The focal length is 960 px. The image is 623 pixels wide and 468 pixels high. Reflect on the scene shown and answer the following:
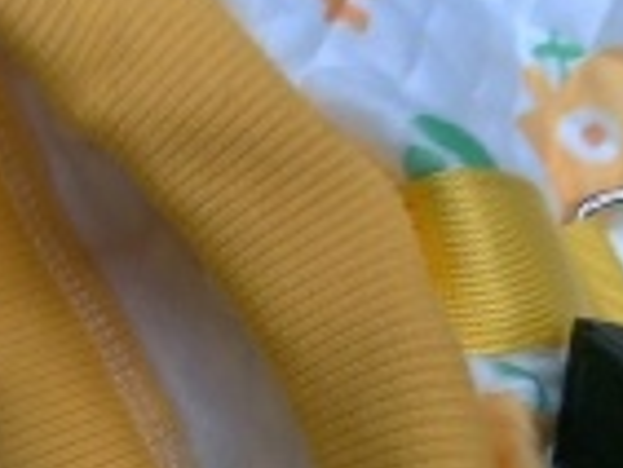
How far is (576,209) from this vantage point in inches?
5.63

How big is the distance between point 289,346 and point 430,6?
52 mm

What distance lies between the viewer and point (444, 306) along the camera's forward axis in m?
0.097

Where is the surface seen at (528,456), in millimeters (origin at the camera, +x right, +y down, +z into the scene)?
(18, 19, 82)

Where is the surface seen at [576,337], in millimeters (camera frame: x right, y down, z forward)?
(24, 10, 92)

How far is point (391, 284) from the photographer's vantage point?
9.4cm

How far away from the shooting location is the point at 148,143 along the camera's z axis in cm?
9.7

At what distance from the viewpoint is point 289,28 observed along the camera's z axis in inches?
4.22

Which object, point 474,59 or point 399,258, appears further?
point 474,59

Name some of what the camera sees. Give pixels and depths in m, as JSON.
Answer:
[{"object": "yellow ribbed collar", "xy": [289, 240], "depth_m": 0.095}]

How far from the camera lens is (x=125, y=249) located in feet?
0.361

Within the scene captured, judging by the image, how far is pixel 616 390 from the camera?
82 mm

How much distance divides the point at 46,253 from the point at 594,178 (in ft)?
0.263

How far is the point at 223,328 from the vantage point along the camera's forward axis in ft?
0.347

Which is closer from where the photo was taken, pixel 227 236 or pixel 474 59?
pixel 227 236

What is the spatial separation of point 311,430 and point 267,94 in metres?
0.034

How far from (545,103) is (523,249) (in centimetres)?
5.2

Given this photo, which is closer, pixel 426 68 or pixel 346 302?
pixel 346 302
